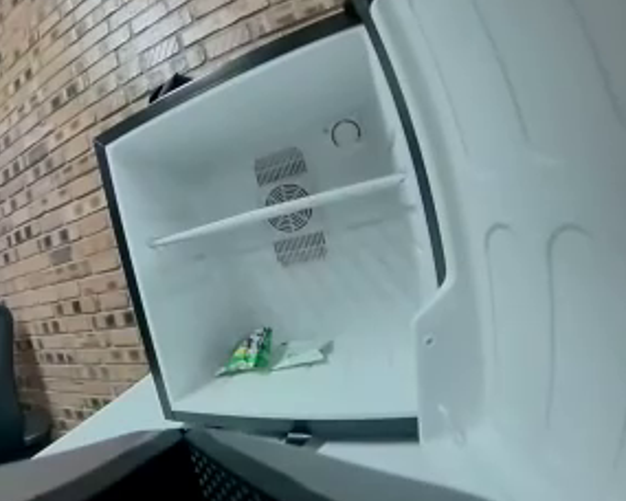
Q1. What depth would a depth sensor at the camera report for the point at (x=396, y=317)? [mm] No need to be exact.
A1. ~543 mm

Q2. What depth would a depth sensor at the camera report for the point at (x=266, y=198)? [mm] No need to be exact.
A2. ~566 mm

Q3. What depth would a depth sensor at the camera report for the point at (x=332, y=236)? [mm] No need to be exact.
A3. ~556 mm

Q4. What depth would a depth sensor at the camera report for the point at (x=60, y=42)? [mm] No need to be exact.
A4. ~721 mm

